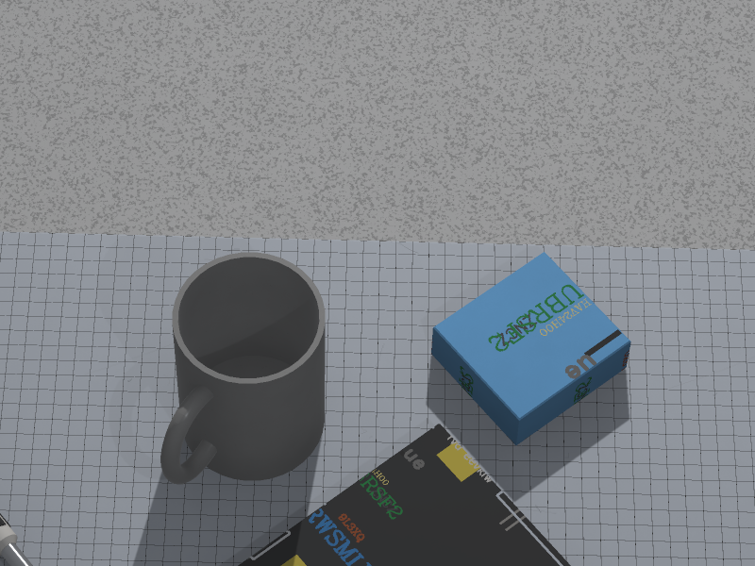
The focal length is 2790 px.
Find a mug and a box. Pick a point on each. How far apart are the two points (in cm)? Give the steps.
Mug: pixel (246, 340), depth: about 150.3 cm
Box: pixel (529, 348), depth: about 149.3 cm
Difference across the image: about 15.2 cm
Depth difference = 150.3 - 149.3 = 1.0 cm
Total distance = sqrt(difference across the image^2 + depth difference^2) = sqrt(15.2^2 + 1.0^2) = 15.2 cm
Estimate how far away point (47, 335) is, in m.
1.53
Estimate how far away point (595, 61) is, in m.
2.69
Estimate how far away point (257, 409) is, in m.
1.42
